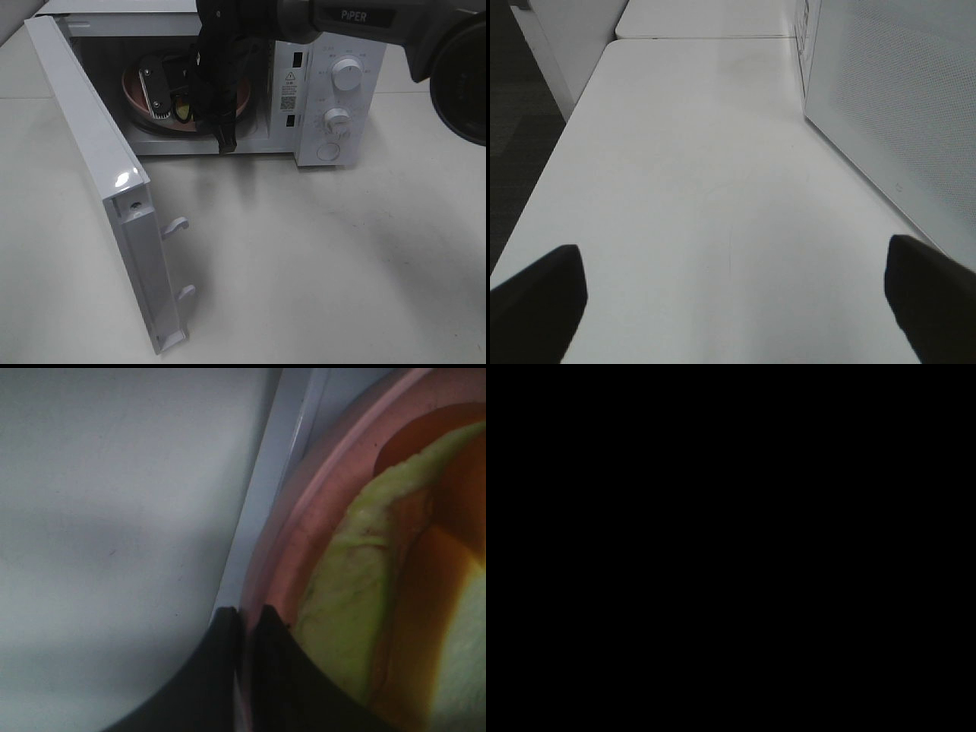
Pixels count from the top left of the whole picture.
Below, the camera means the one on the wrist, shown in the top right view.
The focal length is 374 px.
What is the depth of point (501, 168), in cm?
148.0
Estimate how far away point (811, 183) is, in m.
0.463
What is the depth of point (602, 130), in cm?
53.9
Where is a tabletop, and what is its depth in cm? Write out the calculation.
Location: (719, 190)
Edge pixels: (530, 200), (883, 200)
Size in pixels = 883 - 530 = 353 px
True size ≈ 42.1 cm
Depth = focal length · true size / size in pixels = 374 · 42.1 / 353 = 44.6 cm
